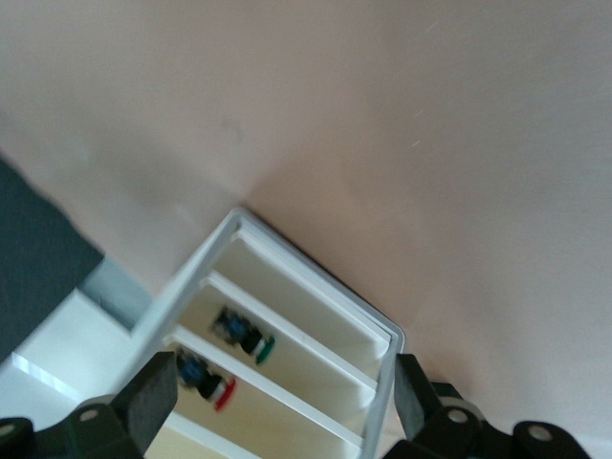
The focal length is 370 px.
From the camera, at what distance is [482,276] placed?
0.37 metres

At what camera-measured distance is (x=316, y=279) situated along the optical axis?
463 mm

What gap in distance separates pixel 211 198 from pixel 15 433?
37.9 centimetres

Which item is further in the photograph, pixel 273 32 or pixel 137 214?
pixel 137 214

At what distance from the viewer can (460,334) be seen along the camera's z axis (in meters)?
0.46

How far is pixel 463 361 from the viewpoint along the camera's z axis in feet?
1.65

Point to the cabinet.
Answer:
(316,307)

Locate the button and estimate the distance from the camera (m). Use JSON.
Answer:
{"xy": [207, 384], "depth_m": 0.404}

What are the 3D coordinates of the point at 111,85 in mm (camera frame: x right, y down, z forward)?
(-205, -154, 381)

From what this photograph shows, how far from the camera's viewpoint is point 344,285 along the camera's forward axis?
48.2cm

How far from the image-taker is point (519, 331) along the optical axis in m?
0.41

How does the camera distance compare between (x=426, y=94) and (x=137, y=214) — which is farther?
(x=137, y=214)

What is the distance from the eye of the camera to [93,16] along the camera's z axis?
1.072ft

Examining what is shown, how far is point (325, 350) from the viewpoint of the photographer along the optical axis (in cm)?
43.4

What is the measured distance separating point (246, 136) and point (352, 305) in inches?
9.84

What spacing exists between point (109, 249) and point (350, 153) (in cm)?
58.6

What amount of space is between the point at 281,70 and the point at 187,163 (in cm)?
18.5

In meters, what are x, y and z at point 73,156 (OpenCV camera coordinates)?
(-0.331, -0.108, 0.516)

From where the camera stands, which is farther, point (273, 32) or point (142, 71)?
point (142, 71)
